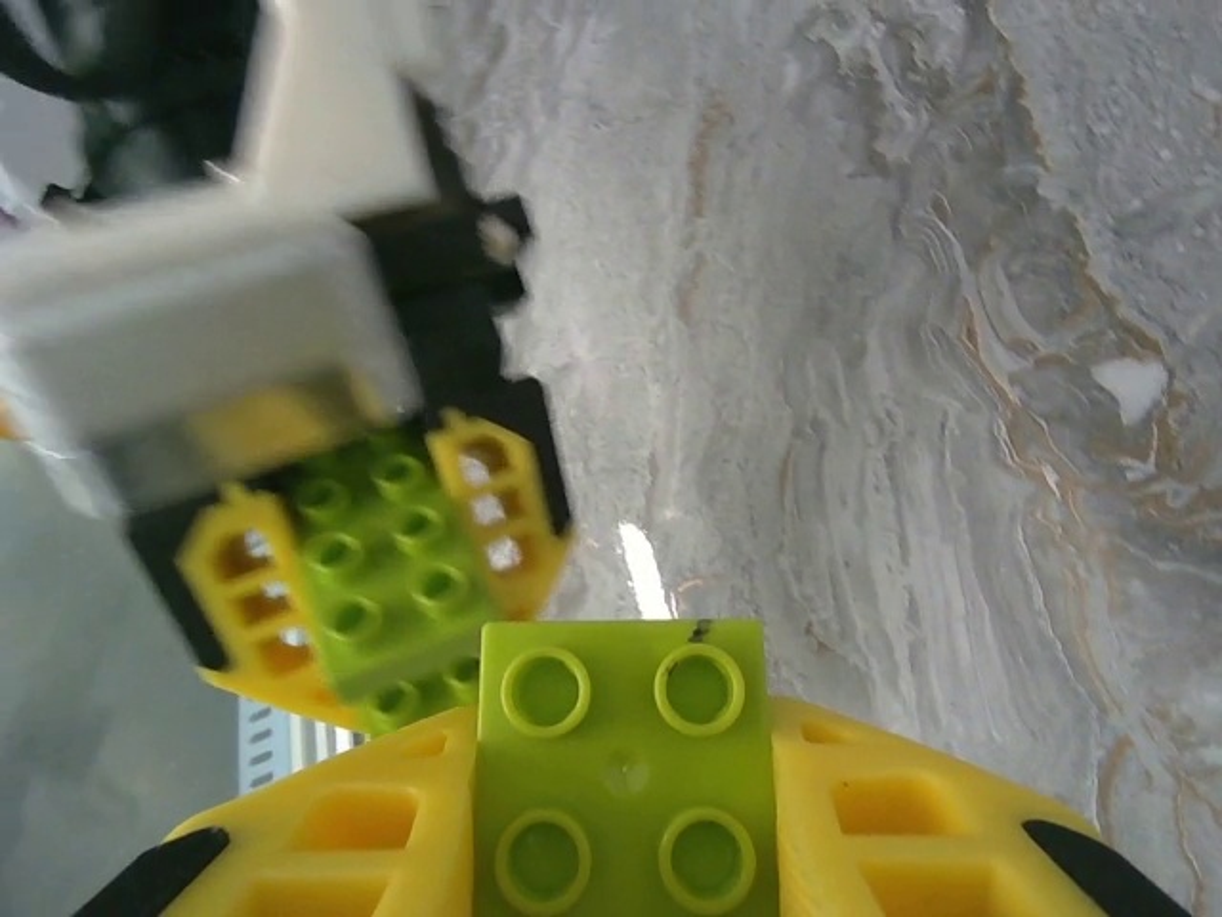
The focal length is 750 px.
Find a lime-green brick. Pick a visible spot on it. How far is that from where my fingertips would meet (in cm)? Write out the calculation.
Where the fingertips would meet: at (621, 741), depth ≈ 9.3 cm
Lime-green brick: at (625, 730), depth ≈ 7.9 cm
Forward = object depth - fingertip depth = 7.9 - 9.3 = -1.4 cm
Right of the fingertips ≈ 0.0 cm
Down from the fingertips ≈ -0.7 cm
Straight-line distance = √(forward² + right² + down²) = √((-1.4)² + 0.0² + (-0.7)²) = 1.6 cm
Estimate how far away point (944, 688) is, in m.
0.231
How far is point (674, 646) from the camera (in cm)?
8.2
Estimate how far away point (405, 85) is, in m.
0.091
